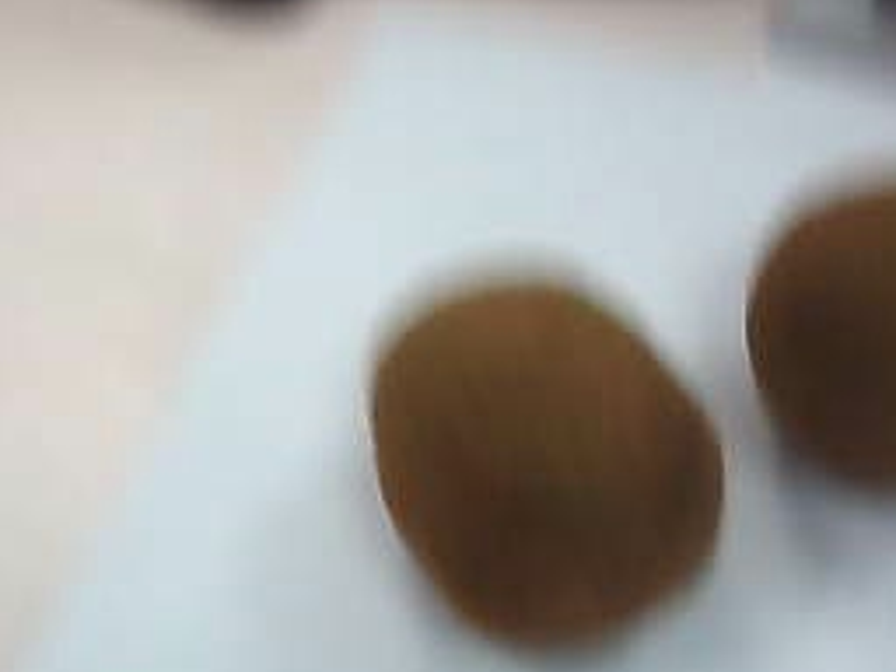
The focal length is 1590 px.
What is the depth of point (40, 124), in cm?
39.2
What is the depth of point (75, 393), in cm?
34.3
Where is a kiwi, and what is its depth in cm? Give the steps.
Pixel: (551, 467)
Edge pixels: (437, 303), (641, 609)
Span in pixels = √((641 − 437)² + (609 − 303)²) = 368 px
Actual span ≈ 6.4 cm
Depth = focal length × actual span / span in pixels = 1590 × 6.4 / 368 = 27.7 cm
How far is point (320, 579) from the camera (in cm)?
31.0
